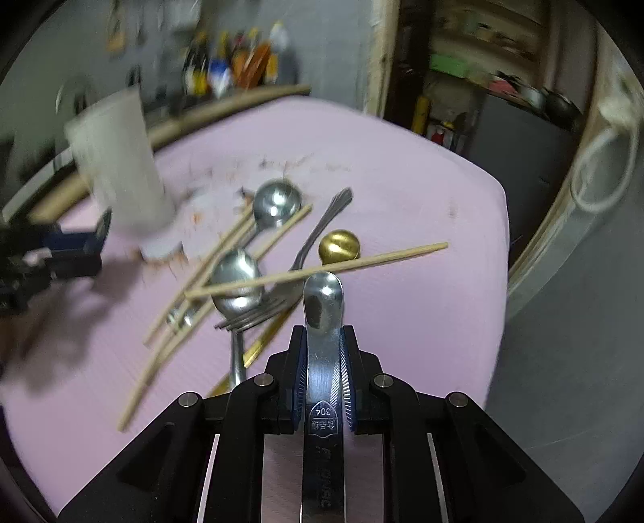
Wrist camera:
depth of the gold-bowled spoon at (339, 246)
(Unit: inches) Around 6.5 in.
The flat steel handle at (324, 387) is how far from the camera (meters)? It's roughly 0.105 m from the lens.
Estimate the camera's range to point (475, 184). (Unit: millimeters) Somewhere near 267 mm.
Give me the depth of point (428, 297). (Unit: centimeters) Its depth is about 15.1 cm.
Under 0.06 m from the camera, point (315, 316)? No
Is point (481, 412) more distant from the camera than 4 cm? Yes
